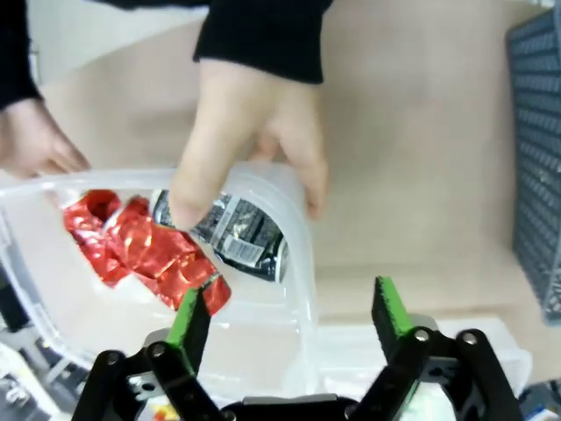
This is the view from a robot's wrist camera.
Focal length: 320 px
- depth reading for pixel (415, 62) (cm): 28
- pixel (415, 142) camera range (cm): 32
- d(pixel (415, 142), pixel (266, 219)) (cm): 20
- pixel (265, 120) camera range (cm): 15
